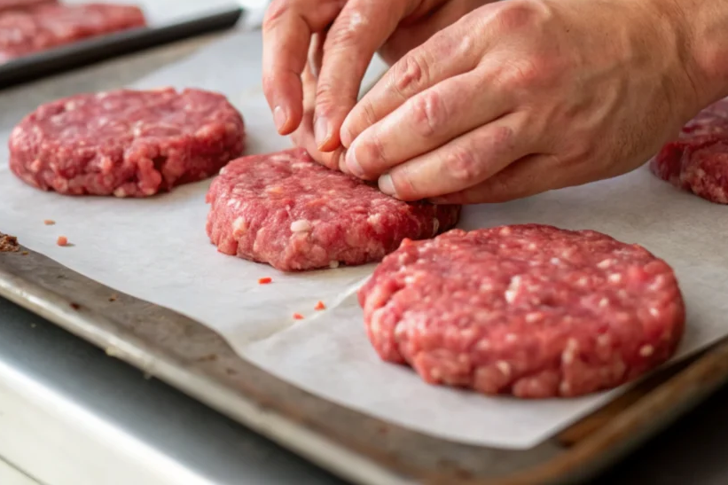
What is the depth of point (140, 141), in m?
0.698
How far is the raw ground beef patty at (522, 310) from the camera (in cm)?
50.7
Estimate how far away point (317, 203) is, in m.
0.604
